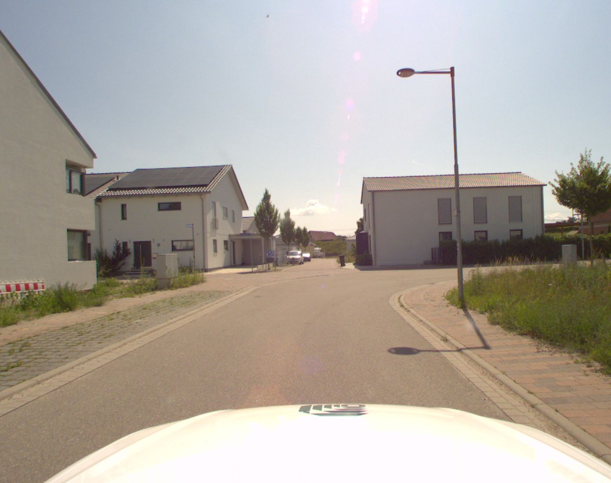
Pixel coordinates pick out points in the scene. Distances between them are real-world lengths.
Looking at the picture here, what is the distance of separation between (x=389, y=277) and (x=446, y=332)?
14.8m

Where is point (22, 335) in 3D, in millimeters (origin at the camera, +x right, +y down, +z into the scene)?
(-5113, 1691, 7668)

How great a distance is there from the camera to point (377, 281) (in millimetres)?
19698

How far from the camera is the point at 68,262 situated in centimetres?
1719

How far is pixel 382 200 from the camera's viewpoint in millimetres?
32727

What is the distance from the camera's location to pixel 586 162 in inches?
818

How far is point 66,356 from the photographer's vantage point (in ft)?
20.2

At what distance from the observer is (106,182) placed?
35.7 meters

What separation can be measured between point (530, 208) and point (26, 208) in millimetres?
32629

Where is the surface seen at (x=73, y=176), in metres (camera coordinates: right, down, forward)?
(-10.02, -2.76, 18.35)

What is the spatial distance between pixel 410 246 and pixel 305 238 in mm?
44404

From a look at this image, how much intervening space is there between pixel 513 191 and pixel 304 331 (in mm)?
29986

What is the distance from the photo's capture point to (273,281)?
2058cm

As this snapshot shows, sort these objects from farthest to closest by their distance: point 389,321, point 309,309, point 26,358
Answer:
point 309,309
point 389,321
point 26,358

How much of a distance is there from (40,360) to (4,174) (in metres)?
11.1

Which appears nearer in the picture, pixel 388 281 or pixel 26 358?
pixel 26 358

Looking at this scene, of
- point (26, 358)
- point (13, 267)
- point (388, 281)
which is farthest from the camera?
point (388, 281)

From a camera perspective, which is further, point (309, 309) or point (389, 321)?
point (309, 309)

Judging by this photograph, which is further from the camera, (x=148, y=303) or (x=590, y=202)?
(x=590, y=202)

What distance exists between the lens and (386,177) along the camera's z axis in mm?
36932

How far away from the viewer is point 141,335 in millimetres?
7649

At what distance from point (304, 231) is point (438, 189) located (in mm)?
45452

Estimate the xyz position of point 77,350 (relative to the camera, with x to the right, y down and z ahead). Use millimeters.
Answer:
(-3507, 1664, 6468)
